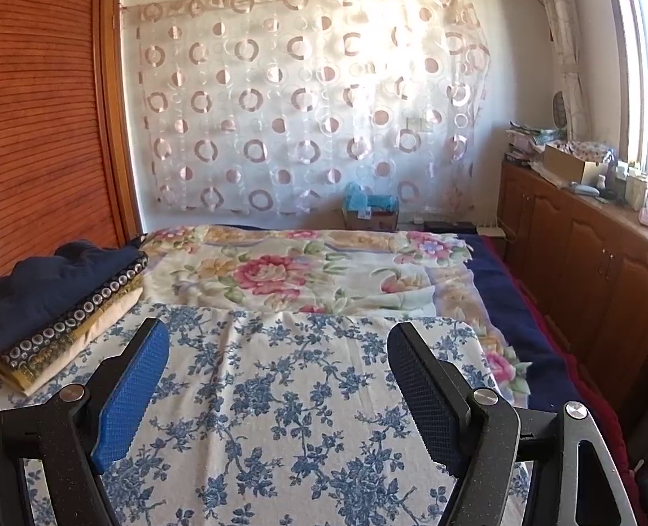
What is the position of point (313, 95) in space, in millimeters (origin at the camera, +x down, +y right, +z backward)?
(-973, -42, -1862)

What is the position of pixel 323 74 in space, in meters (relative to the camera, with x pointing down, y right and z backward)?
(-1.083, 0.023, -1.802)

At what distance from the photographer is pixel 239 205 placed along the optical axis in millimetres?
2180

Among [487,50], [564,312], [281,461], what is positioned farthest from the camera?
[487,50]

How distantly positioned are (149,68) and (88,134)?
111.9 cm

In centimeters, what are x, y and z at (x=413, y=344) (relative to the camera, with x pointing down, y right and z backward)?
(2.4, 2.7, -9.9)

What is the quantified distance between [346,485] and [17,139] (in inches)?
44.21

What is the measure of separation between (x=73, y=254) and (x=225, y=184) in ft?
5.72

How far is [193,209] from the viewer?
2206 mm

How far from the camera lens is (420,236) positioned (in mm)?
1434

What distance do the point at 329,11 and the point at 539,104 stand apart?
146.2cm

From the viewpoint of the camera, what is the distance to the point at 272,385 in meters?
0.39

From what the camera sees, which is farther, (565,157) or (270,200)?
(270,200)

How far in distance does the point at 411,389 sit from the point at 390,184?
208.0 cm

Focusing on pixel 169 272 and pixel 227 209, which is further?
pixel 227 209

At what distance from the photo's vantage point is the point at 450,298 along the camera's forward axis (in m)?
1.04

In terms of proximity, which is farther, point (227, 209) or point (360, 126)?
point (227, 209)

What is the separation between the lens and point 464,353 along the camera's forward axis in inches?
17.12

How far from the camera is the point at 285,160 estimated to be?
80.44 inches

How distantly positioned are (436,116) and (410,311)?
4.518 ft

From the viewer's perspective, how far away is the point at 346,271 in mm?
1226

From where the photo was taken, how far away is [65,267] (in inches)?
16.29

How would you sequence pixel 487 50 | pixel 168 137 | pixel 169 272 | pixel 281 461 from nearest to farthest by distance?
pixel 281 461
pixel 169 272
pixel 487 50
pixel 168 137
